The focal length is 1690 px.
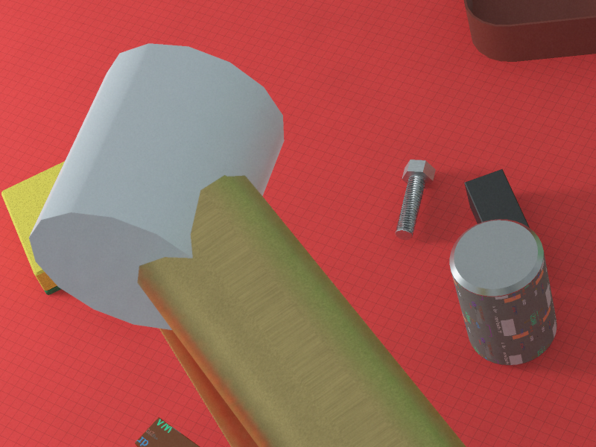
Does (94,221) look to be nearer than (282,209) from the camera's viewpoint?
Yes

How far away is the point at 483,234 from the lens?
133.5 centimetres

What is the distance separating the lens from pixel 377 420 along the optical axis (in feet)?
2.693

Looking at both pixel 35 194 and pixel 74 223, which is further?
pixel 35 194

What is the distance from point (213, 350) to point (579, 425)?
0.550m

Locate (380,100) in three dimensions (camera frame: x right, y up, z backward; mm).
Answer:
(78, 116, -1591)

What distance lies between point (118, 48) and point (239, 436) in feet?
2.345

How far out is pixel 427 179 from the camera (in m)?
1.503

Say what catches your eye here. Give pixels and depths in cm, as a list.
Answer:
- can [503, 291]: 130.1 cm

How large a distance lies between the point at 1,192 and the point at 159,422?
1.190ft

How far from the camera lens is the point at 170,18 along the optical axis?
1.721 metres

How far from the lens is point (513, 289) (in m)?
1.301

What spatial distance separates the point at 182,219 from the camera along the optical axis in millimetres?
882

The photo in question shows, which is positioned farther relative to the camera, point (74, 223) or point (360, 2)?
point (360, 2)

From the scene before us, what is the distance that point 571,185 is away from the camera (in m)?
1.482

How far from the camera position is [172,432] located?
1.313m

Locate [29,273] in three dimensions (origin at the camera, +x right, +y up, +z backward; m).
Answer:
(-0.248, -0.047, -1.560)

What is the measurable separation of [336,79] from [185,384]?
352mm
